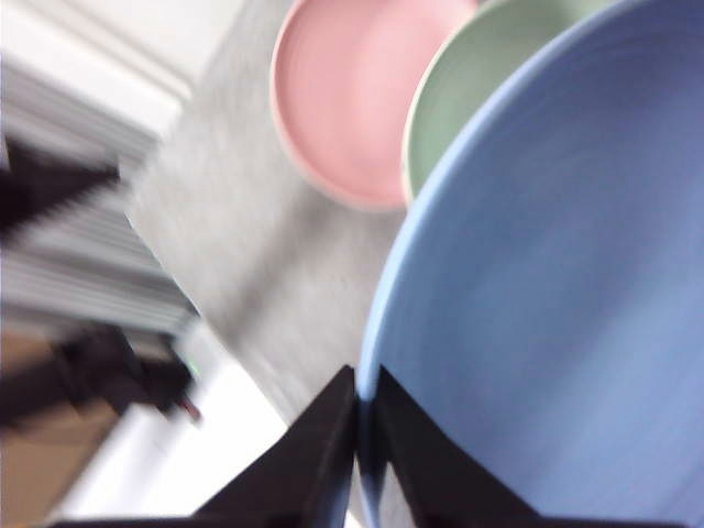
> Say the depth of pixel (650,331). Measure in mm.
about 167 mm
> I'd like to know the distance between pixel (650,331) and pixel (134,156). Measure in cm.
about 151.2 cm
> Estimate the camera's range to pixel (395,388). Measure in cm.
about 10.6 cm
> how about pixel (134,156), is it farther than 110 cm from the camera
yes
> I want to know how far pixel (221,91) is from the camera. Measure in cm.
about 75.2 cm
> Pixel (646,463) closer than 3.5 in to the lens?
no
